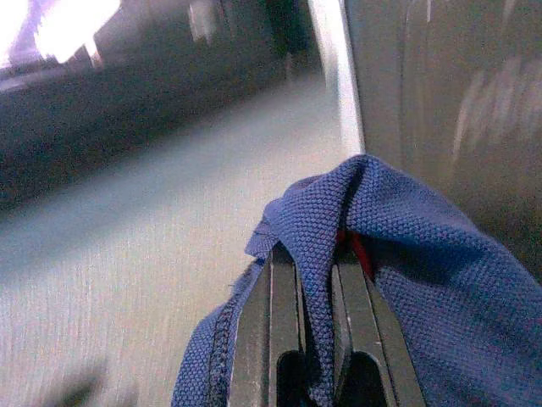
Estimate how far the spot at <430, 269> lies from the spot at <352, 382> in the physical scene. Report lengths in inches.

about 1.7 inches

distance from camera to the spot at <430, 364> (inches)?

about 3.5 inches

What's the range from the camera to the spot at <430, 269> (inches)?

about 3.8 inches

